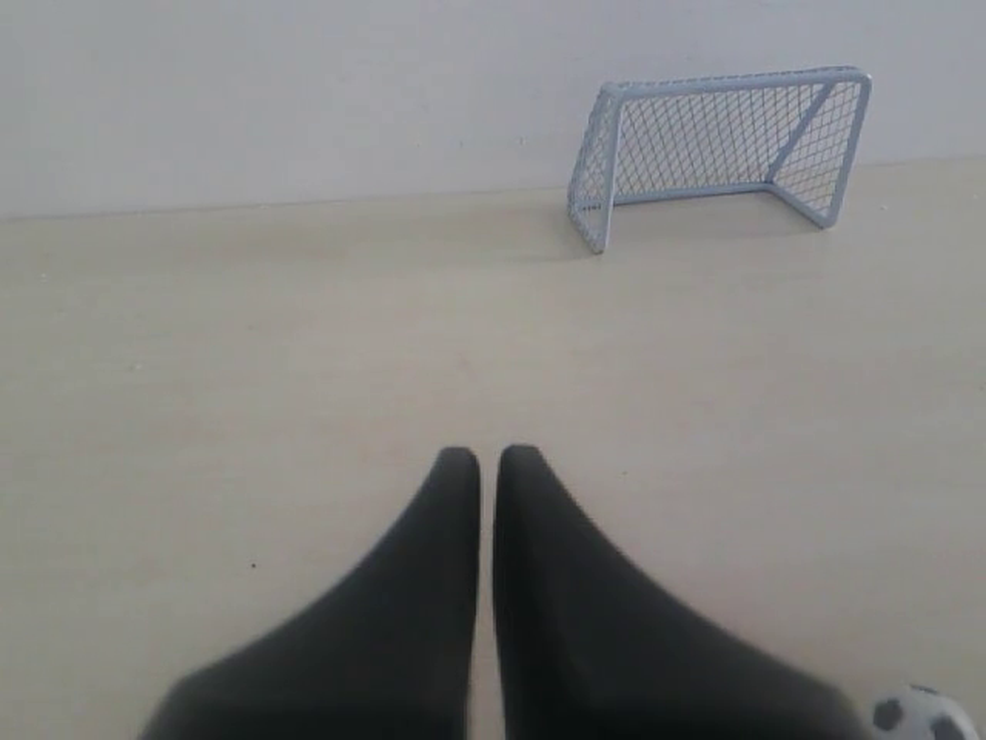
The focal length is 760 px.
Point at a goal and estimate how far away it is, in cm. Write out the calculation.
Pixel: (778, 131)
Endpoints: (575, 170), (854, 149)
Apparent size = √((854 - 575)² + (170 - 149)²) = 280 px
True size ≈ 22.3 cm
Distance = focal length · true size / apparent size = 760 · 22.3 / 280 = 60.5 cm
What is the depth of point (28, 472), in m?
0.408
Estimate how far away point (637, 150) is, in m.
0.669
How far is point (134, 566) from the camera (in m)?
0.353
